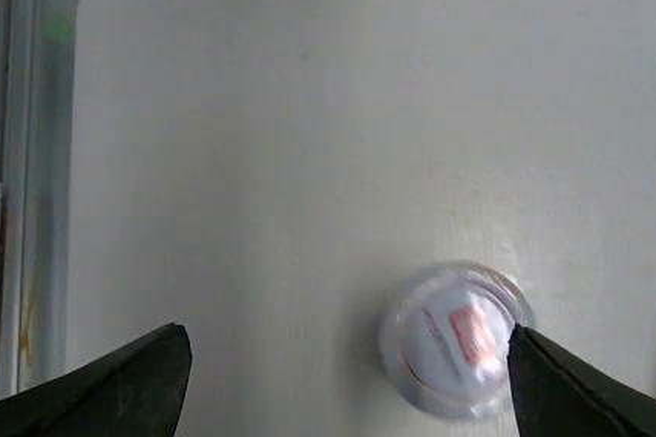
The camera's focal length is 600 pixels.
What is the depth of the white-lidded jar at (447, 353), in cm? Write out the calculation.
True size ≈ 5.9 cm
Endpoints: (431, 412), (474, 263)
Size in pixels = √((474 - 431)² + (412 - 263)²) = 155 px
Depth = focal length × true size / size in pixels = 600 × 5.9 / 155 = 22.8 cm
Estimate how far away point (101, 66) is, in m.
0.343
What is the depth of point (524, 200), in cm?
33.2
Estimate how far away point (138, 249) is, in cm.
32.9
